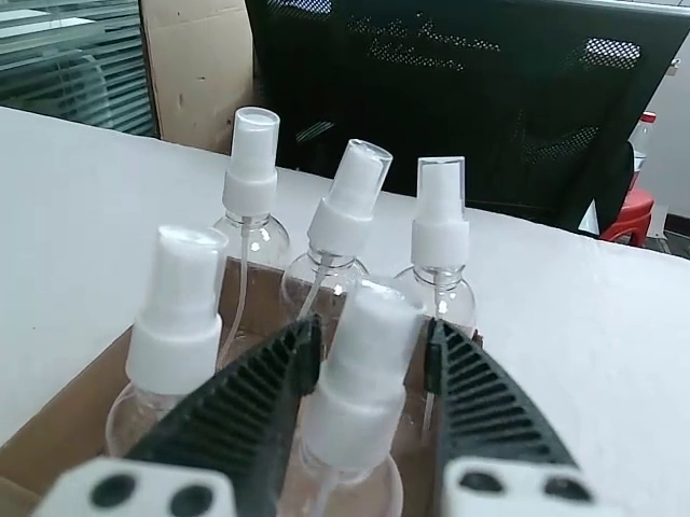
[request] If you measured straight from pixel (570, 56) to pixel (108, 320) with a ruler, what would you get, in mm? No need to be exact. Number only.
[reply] 466
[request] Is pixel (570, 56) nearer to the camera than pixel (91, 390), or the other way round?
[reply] pixel (91, 390)
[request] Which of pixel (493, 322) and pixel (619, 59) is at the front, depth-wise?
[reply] pixel (493, 322)
